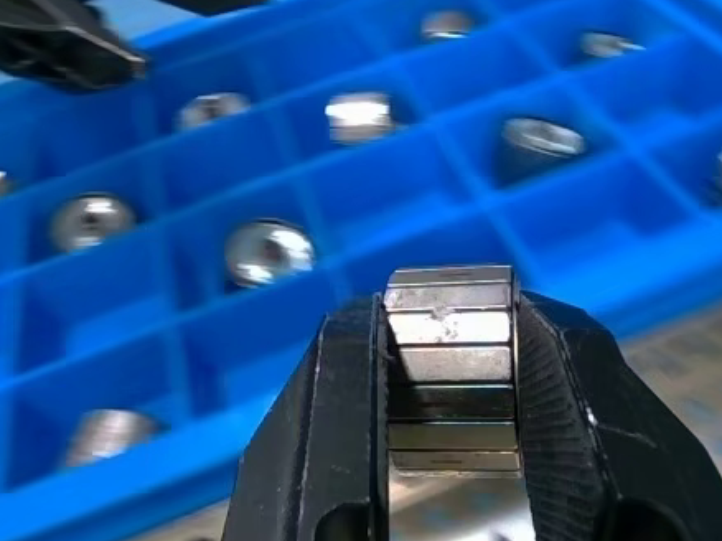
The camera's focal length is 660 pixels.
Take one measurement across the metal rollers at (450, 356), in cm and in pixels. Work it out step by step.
Real size ~ 3.1 cm
Edges: (450, 268), (452, 472)
Size in pixels = sqrt((452 - 450)**2 + (472 - 268)**2) = 204 px
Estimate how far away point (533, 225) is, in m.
0.206
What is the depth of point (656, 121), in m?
0.239
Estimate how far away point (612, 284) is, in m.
0.156
